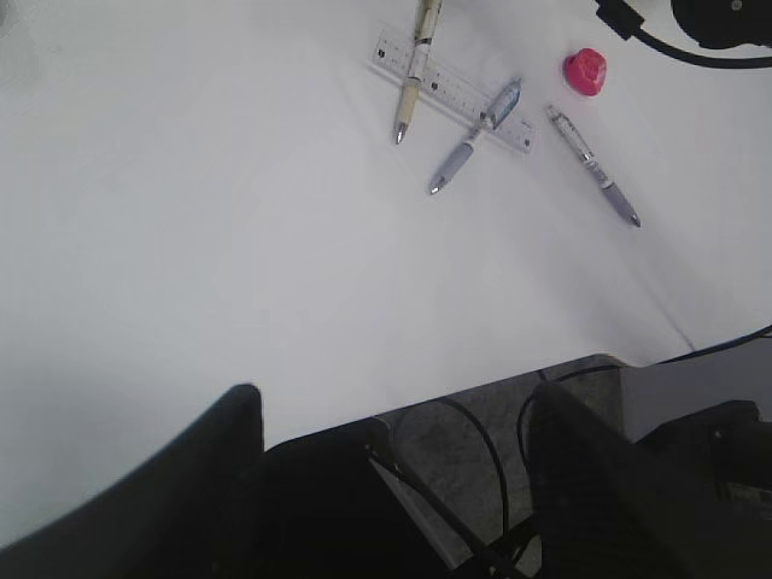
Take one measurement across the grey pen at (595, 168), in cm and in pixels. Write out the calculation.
True size: about 15.0 cm
Edges: (550, 105), (636, 225)
Apparent size = sqrt((636 - 550)^2 + (225 - 105)^2) = 148 px
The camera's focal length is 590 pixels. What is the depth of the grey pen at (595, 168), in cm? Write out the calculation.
Depth = focal length * true size / apparent size = 590 * 15.0 / 148 = 59.8 cm
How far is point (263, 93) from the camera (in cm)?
41.9
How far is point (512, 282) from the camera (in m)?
0.517
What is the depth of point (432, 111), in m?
0.493
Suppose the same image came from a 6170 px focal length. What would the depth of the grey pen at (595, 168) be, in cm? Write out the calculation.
Depth = focal length * true size / apparent size = 6170 * 15.0 / 148 = 625.3 cm
